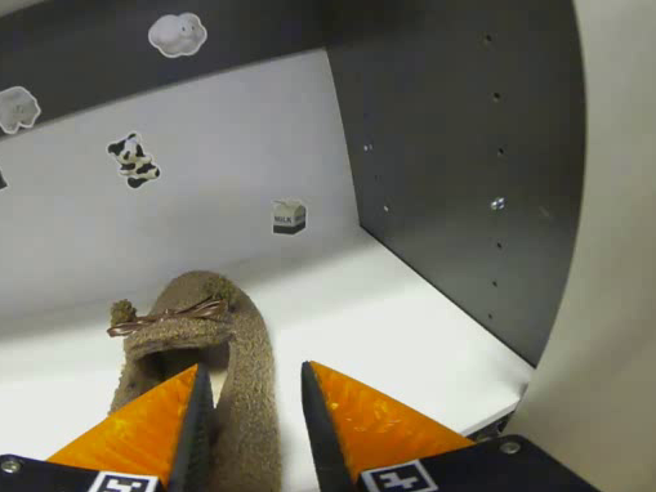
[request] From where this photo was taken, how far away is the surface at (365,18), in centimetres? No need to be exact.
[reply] 28 cm
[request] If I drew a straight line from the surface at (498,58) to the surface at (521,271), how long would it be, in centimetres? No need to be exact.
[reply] 15 cm
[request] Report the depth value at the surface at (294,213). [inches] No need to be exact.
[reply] 18 in
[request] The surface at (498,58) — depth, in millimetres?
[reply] 192 mm
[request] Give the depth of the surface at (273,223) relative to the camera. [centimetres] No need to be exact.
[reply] 45 cm
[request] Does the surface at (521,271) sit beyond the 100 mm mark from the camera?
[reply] yes
